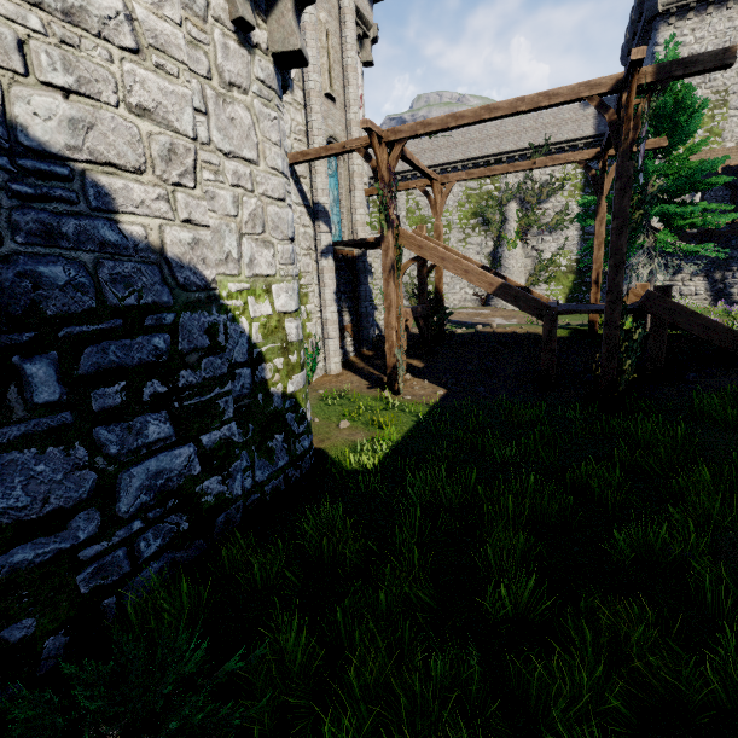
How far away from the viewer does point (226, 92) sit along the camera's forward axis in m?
5.41

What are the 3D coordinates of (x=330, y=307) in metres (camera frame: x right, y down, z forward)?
(-1.47, -2.36, 14.80)

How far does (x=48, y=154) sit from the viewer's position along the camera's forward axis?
359 cm

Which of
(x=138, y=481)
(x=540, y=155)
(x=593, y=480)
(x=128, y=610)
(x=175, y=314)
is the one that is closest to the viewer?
(x=128, y=610)

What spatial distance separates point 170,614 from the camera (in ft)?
14.3

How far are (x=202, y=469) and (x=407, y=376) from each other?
31.5 ft

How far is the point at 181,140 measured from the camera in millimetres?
4814

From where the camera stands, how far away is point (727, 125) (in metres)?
25.9

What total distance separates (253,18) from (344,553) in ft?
24.9

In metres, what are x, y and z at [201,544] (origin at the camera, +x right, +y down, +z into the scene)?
(-2.32, 2.42, 5.35)

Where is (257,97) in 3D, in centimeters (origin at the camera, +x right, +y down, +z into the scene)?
(-170, -417, 595)

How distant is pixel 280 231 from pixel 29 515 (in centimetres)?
502

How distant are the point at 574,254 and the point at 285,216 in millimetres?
34221

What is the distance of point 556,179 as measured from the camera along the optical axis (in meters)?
33.3

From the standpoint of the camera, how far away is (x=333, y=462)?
7925mm

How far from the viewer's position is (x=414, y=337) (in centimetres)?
1870

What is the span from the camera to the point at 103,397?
4.11 m

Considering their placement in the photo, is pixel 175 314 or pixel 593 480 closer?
pixel 175 314

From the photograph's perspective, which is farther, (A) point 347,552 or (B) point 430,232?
(B) point 430,232

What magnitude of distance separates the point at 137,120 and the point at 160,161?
0.42 m

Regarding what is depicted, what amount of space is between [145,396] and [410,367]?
11.5m

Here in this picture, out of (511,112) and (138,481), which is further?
(511,112)

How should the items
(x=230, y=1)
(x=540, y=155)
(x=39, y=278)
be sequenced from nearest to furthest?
1. (x=39, y=278)
2. (x=230, y=1)
3. (x=540, y=155)
